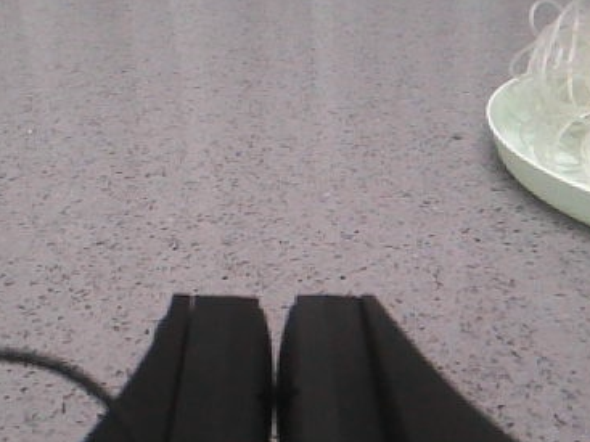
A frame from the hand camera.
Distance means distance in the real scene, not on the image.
| straight-line distance the point at (x=15, y=402) to the point at (x=108, y=386) | 0.025 meters |
| straight-line distance the point at (x=444, y=69) to the point at (x=111, y=401) | 0.410 meters |
| straight-line distance the point at (x=87, y=179) to the point at (x=561, y=49) | 0.206 meters |
| the point at (x=245, y=436) camera range | 0.088 meters |
| distance from camera to the point at (x=15, y=402) | 0.223 meters |
| depth of the point at (x=561, y=49) | 0.319 meters |
| the point at (x=87, y=179)/the point at (x=108, y=386) closer to camera | The point at (x=108, y=386) |
| the point at (x=444, y=69)/the point at (x=111, y=401) farther from lens | The point at (x=444, y=69) |
